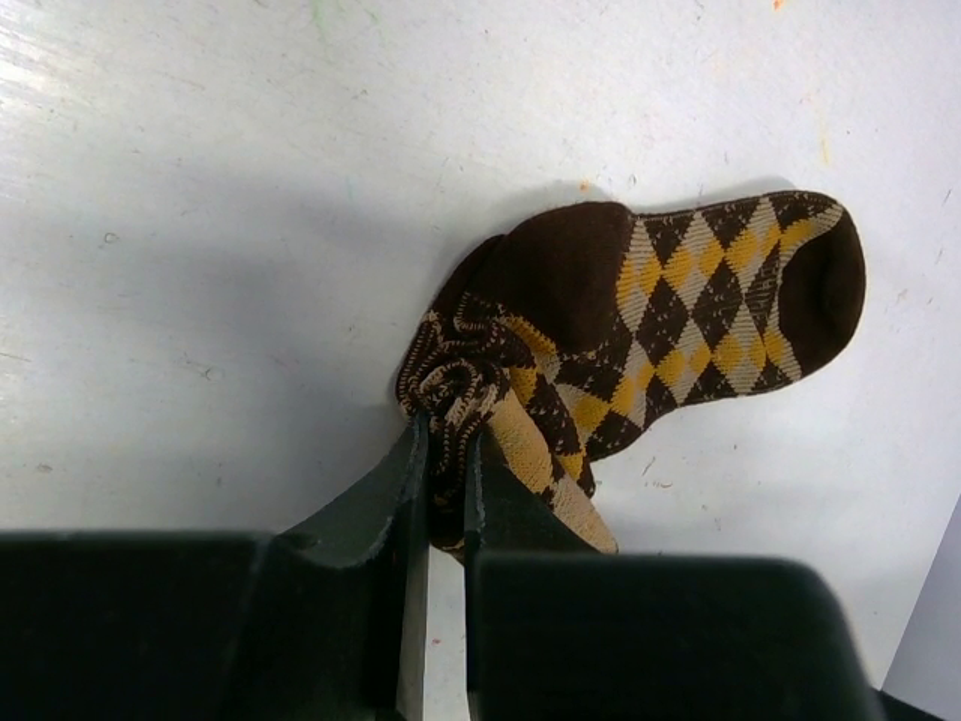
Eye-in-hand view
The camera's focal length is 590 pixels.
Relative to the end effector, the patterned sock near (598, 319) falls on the right.
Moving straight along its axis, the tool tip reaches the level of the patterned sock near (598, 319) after 0.04 m.
